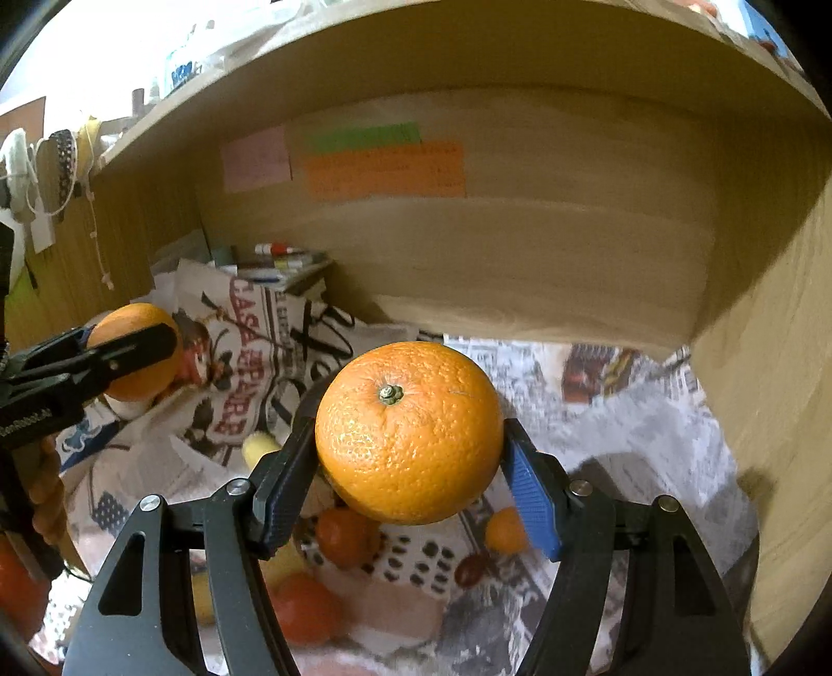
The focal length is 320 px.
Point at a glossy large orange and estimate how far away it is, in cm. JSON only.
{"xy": [408, 426], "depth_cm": 8.6}
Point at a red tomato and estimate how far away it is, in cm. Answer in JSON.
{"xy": [310, 613], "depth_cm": 12.9}
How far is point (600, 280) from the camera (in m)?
0.320
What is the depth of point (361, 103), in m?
0.300
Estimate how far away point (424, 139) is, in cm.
30.6
